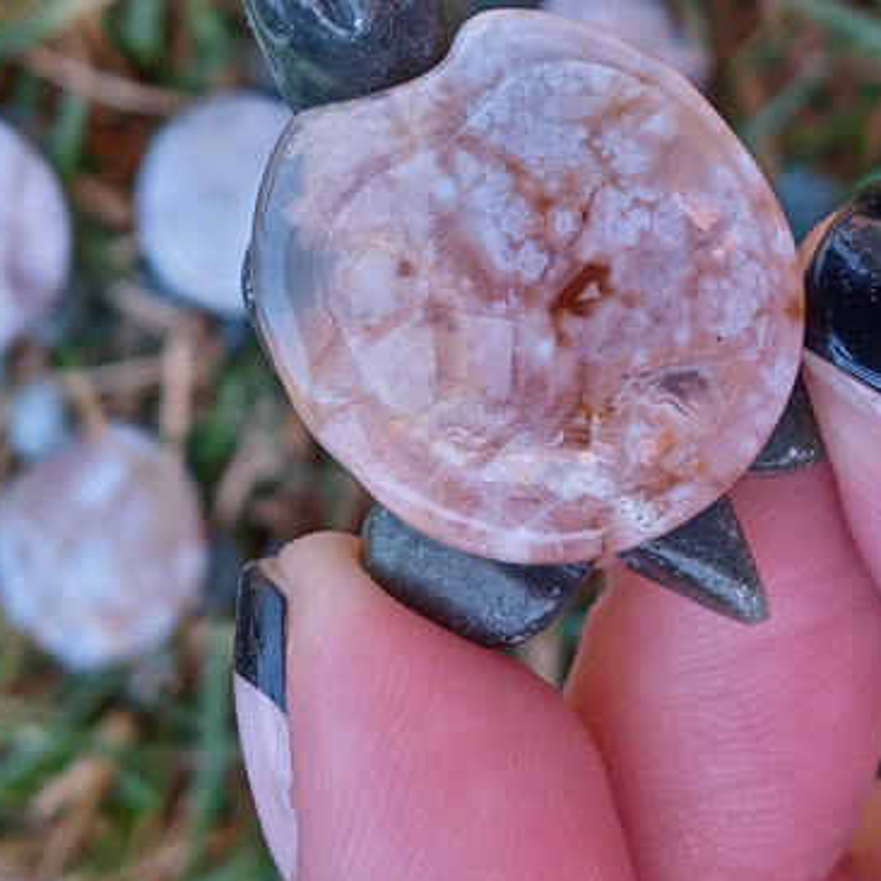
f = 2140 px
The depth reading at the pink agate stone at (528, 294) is ten centimetres.
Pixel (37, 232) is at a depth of fifteen centimetres.
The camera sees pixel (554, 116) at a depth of eleven centimetres.
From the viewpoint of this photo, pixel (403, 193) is ten centimetres away.
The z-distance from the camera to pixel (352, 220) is ten centimetres.
